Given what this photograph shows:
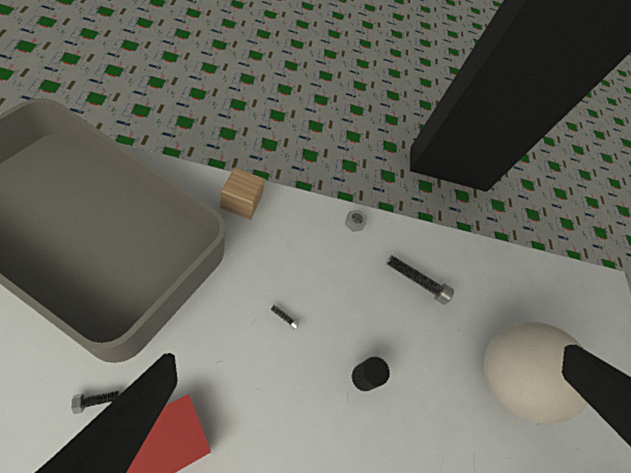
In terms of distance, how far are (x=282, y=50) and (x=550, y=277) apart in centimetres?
177.1

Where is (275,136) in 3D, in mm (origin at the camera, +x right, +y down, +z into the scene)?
(-162, -401, 1575)

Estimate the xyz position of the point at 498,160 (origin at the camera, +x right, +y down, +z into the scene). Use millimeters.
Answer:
(706, -292, 1519)

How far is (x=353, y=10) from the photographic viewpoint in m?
2.123

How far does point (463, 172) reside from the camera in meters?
1.600

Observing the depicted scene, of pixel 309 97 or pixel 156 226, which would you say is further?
pixel 309 97

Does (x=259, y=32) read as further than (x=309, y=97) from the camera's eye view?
Yes

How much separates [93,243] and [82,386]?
0.096 metres

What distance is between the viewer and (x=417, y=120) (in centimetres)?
180.9

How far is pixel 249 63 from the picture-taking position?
174.3 centimetres

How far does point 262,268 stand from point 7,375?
0.547 ft

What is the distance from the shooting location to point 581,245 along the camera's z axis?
1660 millimetres

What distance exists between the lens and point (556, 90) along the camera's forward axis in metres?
1.231

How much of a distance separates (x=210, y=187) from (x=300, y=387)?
0.564 feet

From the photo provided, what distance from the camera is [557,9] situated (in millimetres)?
1033

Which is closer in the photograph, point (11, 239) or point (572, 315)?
point (11, 239)

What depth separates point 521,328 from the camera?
0.882ft
